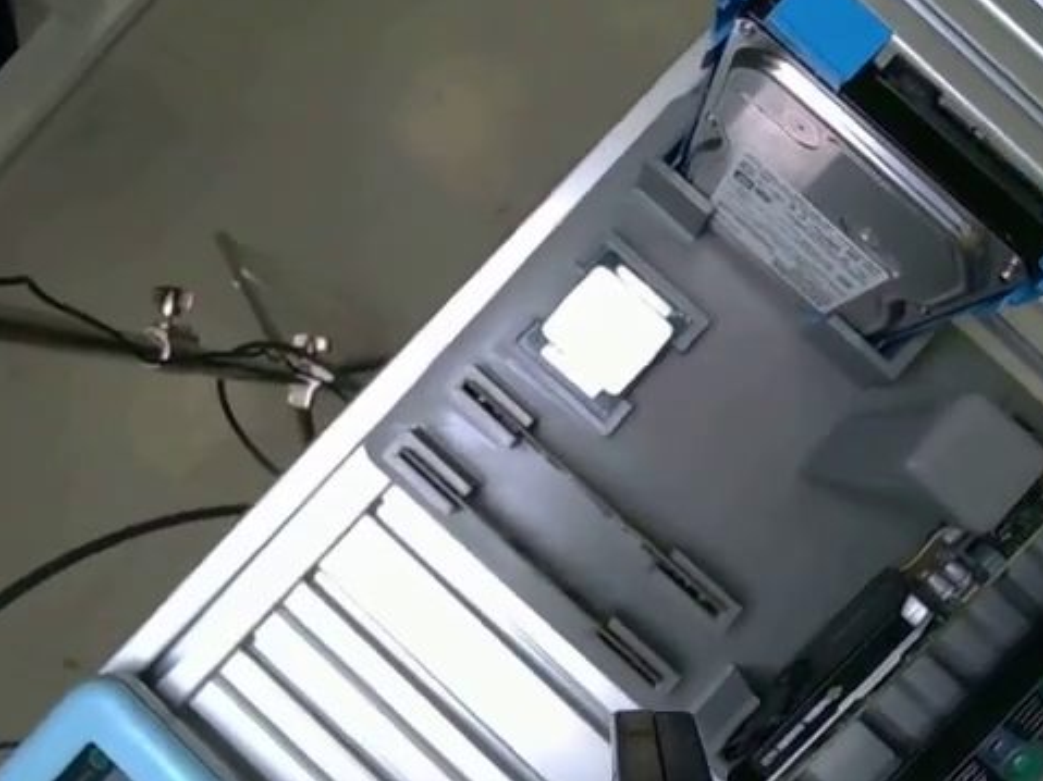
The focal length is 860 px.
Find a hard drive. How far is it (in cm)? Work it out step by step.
Pixel: (819, 194)
Opposite edges: (712, 85), (993, 298)
Span in pixels = sqrt((993 - 712)**2 + (298 - 85)**2) = 353 px
Actual span ~ 10.2 cm
Depth = focal length * actual span / span in pixels = 860 * 10.2 / 353 = 24.8 cm
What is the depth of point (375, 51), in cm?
123.6
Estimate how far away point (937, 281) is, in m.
0.242
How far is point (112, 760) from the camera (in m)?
0.330
